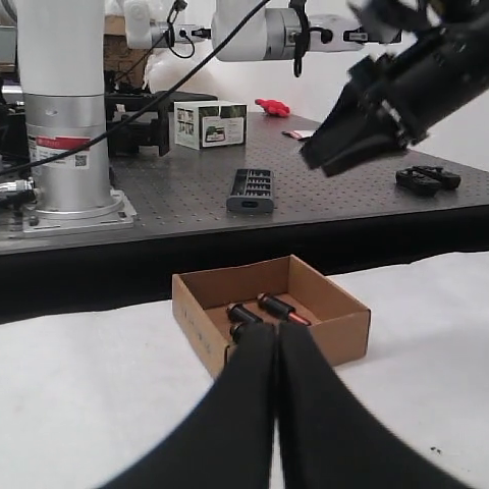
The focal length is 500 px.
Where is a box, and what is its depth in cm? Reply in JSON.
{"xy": [333, 337], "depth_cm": 44.7}
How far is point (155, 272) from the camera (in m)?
0.595
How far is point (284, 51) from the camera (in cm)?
74.4
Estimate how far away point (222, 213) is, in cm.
68.1
